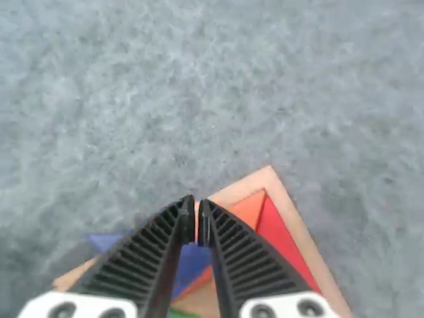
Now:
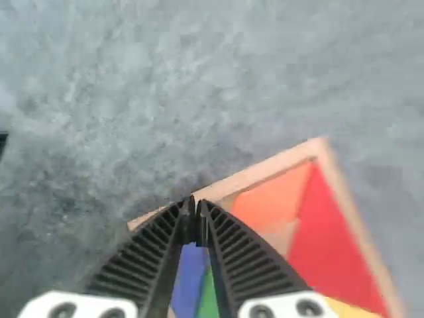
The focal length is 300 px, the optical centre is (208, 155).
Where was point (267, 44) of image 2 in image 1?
[212, 64]
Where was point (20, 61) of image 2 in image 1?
out of view
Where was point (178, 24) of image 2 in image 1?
[112, 46]
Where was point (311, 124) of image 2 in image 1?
[263, 151]
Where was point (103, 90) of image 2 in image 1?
[26, 126]
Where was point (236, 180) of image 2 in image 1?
hidden
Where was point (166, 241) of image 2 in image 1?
on the gripper
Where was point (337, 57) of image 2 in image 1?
[290, 75]
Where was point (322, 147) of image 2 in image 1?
[273, 177]
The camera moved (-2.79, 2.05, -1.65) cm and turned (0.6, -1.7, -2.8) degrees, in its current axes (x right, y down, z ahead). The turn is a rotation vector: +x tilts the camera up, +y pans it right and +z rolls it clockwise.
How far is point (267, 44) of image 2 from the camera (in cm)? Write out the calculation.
Same point in image 1: (212, 64)
Lens distortion: small
With the camera's turn undone = (212, 64) rotated by (-0.6, 1.7, 2.8) degrees = (225, 68)
Shift in x = 225 - 267 = -42 px
Pixels from centre = 225 - 208 = 17 px
Depth = (focal length * move right - pixels from centre * move ahead) / shift = (300 * (-2.79) - 17 * (-1.65)) / (-42) = (-837 - (-28.05)) / (-42) = -808.95 / (-42) = 19.3 cm
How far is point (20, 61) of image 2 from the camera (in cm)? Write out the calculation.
Same point in image 1: out of view, so can't triangulate
Estimated depth ~ 17.6 cm
